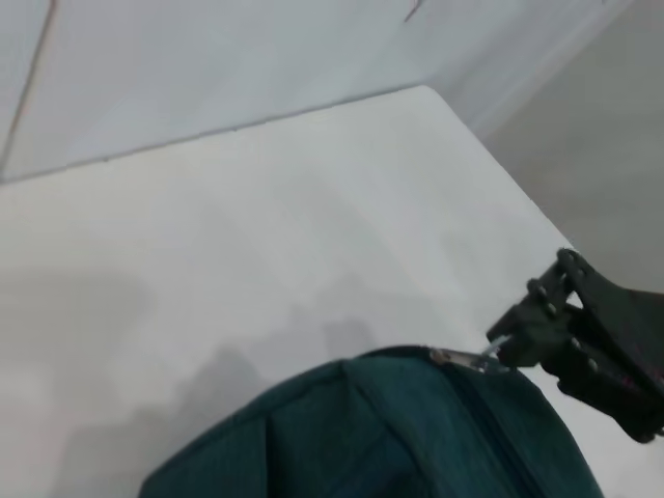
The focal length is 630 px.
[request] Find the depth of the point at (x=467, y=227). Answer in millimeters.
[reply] roughly 690 millimeters
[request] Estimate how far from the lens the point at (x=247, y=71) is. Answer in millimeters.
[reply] roughly 479 millimeters
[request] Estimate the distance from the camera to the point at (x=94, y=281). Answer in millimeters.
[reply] roughly 397 millimeters
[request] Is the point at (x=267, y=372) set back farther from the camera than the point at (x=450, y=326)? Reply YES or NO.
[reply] NO
